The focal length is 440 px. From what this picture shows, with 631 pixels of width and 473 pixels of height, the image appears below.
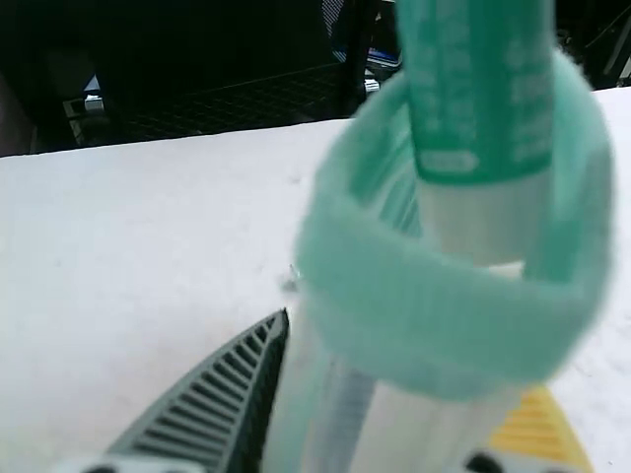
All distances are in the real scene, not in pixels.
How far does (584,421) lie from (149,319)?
264 millimetres

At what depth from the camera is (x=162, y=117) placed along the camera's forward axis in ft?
2.20

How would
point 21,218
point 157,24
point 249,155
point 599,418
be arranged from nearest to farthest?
point 599,418 < point 21,218 < point 249,155 < point 157,24

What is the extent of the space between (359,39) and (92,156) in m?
0.47

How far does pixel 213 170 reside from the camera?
41.0 cm

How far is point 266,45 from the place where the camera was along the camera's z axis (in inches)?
25.79

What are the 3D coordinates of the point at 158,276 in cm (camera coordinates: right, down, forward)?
(-11.0, 2.8, 31.2)

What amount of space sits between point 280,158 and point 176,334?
212mm

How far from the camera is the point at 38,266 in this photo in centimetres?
31.3

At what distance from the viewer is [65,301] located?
11.50 inches

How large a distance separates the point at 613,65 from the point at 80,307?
1945mm

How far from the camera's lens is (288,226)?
36.0 centimetres

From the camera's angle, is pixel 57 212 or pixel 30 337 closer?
pixel 30 337

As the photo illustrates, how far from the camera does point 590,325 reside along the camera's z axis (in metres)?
0.29

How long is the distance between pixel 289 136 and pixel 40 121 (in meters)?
1.04

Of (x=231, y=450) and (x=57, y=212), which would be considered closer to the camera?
(x=231, y=450)

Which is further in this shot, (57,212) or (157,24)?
(157,24)

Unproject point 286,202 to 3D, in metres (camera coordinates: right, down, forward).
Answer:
(-0.025, -0.029, 0.382)

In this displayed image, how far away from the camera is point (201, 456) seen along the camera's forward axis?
0.265 ft

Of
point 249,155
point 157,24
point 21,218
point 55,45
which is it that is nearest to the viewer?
point 21,218

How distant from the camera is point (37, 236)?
0.33 metres

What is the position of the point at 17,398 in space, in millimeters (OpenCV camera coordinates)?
(-162, 88, 241)

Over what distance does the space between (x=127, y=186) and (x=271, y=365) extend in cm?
32.5
